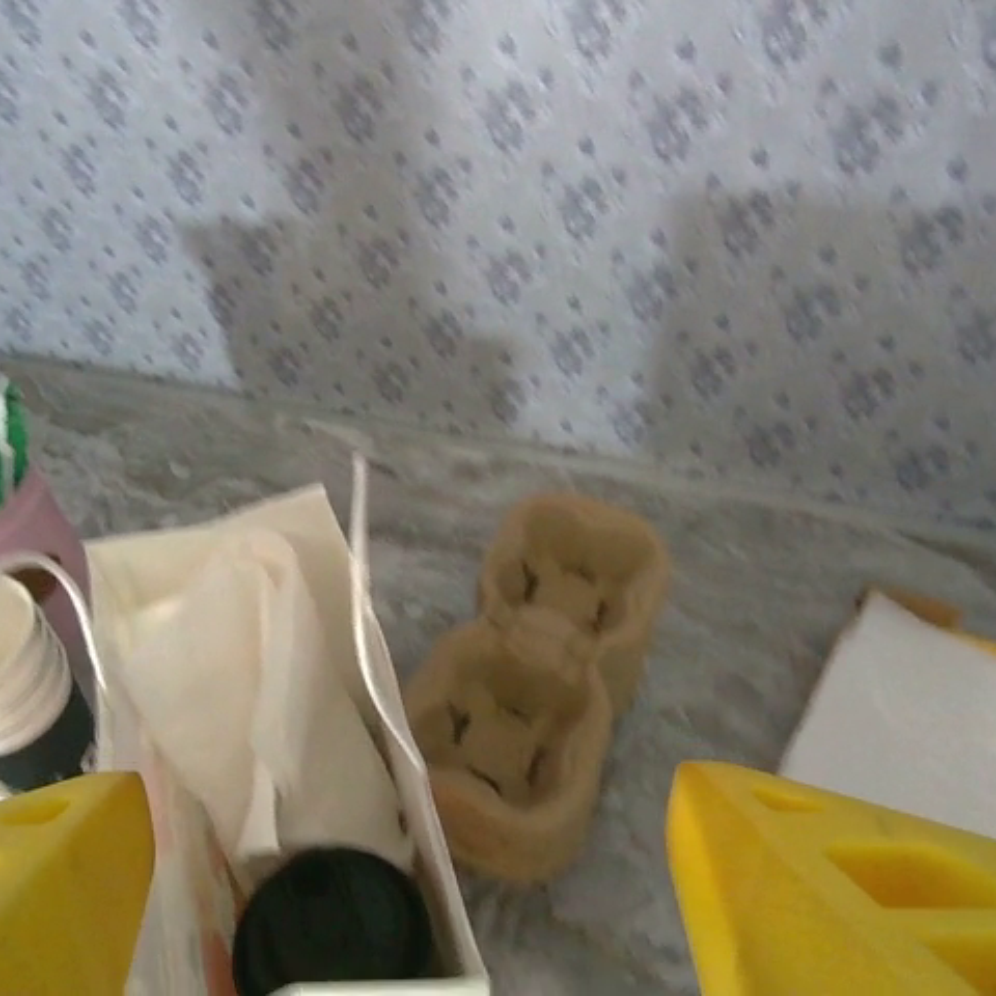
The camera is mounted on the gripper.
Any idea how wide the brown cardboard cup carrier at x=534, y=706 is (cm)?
10.5 cm.
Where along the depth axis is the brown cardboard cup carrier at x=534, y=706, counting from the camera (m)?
0.459 m.
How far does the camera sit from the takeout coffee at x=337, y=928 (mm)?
350 mm.
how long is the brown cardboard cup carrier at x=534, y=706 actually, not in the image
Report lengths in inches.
9.2 in.
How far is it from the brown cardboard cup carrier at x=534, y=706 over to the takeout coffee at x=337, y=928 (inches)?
6.5 in.
